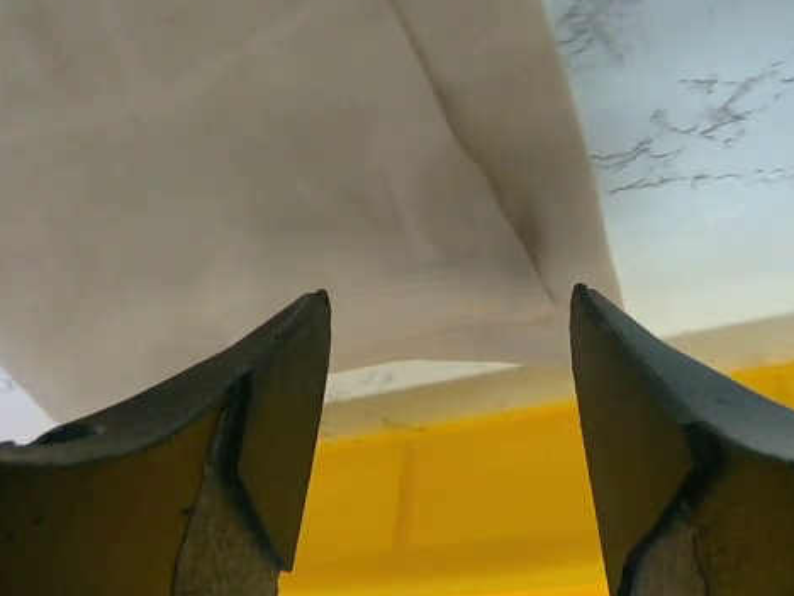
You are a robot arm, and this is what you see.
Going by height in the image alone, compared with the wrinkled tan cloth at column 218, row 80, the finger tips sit lower.
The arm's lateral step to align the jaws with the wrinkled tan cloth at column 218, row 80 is 5.4 centimeters to the left.
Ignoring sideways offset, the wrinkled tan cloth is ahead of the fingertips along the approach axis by 4.3 centimeters.
